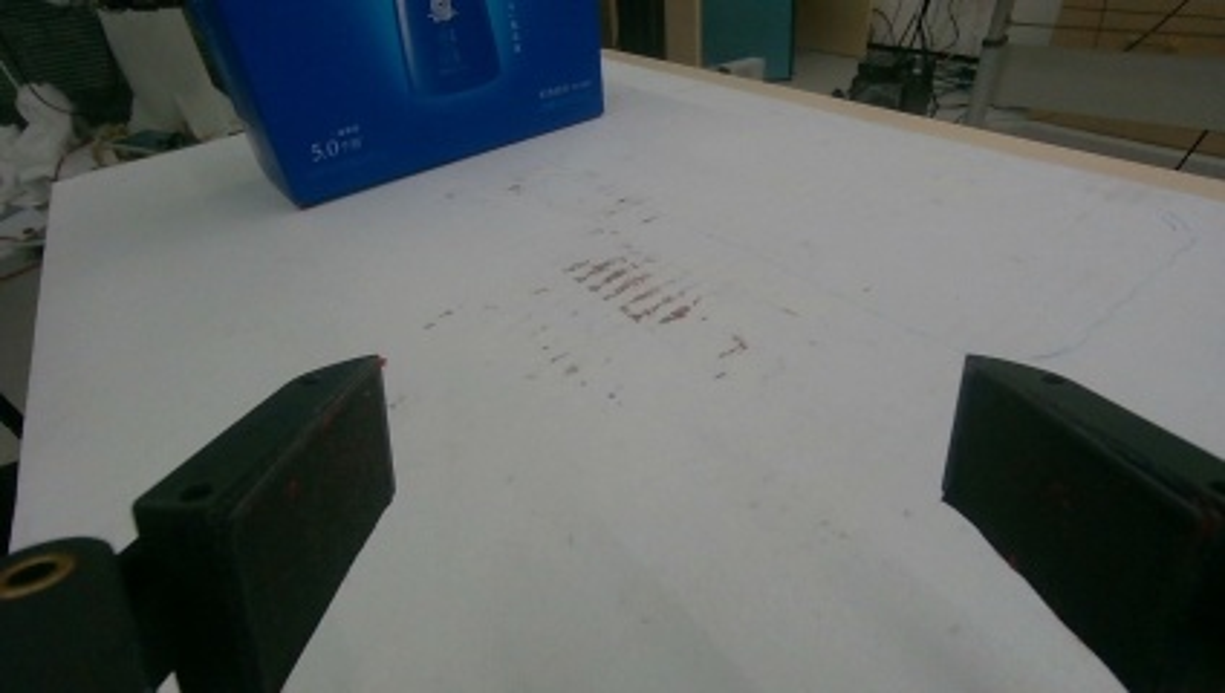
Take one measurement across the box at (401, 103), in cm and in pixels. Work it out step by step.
True size ≈ 26.2 cm
Edges: (235, 103), (602, 103)
Size in the image = 602 − 235 = 367 px
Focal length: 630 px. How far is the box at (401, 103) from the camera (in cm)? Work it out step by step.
Distance from the camera = focal length × true size ÷ size in the image = 630 × 26.2 ÷ 367 = 45.0 cm
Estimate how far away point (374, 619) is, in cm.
17.8
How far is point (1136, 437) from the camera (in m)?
0.071
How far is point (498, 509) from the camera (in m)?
0.206
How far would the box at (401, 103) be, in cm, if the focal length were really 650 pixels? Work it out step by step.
Distance from the camera = focal length × true size ÷ size in the image = 650 × 26.2 ÷ 367 = 46.4 cm
